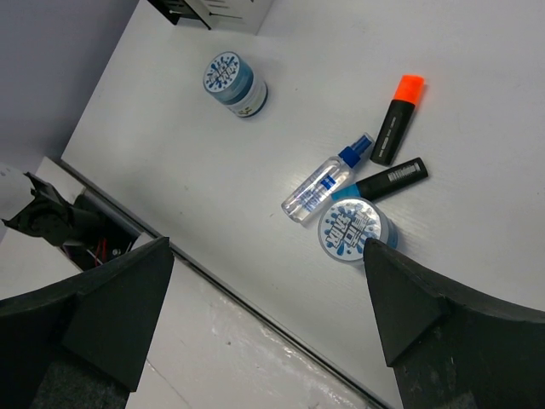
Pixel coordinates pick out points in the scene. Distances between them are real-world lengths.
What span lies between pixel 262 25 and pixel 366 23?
0.570ft

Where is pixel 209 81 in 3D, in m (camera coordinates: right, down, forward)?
(-0.095, -0.163, 0.449)

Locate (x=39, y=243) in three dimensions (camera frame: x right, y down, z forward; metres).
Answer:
(-0.497, 0.085, 0.682)

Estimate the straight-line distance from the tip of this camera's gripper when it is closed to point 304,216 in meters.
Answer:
0.249

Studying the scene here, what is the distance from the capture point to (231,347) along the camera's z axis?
1.364ft

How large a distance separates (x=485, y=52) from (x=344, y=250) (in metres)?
0.264

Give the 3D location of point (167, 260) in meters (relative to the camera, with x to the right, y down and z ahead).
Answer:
(-0.049, 0.025, 0.144)

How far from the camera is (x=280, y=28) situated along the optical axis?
0.504 metres

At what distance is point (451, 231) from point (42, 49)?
2.650 feet

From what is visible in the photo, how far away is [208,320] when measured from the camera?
44.1 cm

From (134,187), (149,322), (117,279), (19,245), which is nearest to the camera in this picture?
(117,279)

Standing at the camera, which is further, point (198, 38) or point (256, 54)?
point (198, 38)

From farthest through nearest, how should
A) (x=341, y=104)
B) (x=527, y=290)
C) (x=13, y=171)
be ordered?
(x=13, y=171) → (x=341, y=104) → (x=527, y=290)

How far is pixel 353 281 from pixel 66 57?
2.452ft

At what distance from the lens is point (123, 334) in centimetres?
10.4

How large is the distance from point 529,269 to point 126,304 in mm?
330

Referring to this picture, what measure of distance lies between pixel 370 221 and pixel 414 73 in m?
0.202

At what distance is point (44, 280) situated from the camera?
644 millimetres

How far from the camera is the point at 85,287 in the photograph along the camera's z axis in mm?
88

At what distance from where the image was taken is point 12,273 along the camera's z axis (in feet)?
2.326

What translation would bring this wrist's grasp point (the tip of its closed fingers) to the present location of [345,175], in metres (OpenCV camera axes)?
(0.080, -0.049, 0.233)

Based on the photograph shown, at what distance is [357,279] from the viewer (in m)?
0.364

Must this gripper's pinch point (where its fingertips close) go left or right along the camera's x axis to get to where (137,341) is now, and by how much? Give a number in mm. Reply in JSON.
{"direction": "left", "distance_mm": 43}

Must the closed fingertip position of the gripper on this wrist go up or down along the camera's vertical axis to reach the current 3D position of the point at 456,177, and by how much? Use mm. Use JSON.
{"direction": "up", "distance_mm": 44}

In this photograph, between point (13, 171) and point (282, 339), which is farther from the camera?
point (13, 171)

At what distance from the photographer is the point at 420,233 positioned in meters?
0.343
